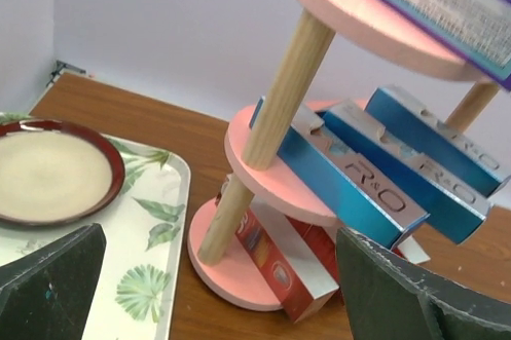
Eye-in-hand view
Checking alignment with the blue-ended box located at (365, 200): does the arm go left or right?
right
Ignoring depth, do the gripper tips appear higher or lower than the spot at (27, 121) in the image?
lower
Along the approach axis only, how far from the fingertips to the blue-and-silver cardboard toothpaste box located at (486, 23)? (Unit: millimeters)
159 millimeters
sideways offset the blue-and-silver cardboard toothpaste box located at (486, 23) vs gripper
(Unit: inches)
right by 6.6 inches
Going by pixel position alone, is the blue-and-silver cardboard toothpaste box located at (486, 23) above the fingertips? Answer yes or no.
yes
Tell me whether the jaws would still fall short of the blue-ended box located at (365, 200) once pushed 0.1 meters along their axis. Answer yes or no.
yes
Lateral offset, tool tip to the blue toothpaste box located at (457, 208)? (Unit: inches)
right by 8.5 inches
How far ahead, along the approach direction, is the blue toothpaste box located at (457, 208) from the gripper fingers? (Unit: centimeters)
14.5 centimeters
